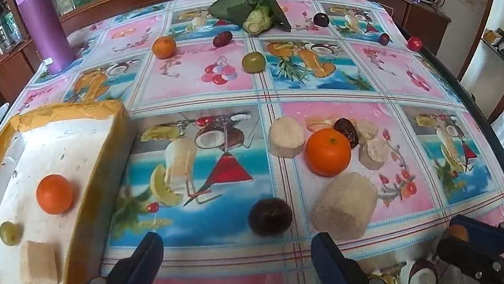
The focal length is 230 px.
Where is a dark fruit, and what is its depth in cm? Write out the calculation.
Pixel: (270, 215)
Endpoints: (248, 217), (292, 217)
Apparent span = 292 - 248 = 44 px
Physical span ≈ 2.7 cm
Depth = focal length * physical span / apparent span = 230 * 2.7 / 44 = 14.1 cm
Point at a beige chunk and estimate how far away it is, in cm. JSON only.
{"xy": [344, 209], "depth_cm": 11.9}
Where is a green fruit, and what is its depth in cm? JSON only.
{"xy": [253, 63], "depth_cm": 23.1}
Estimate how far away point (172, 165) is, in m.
0.182
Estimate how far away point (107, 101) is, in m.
0.174
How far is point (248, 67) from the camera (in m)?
0.235
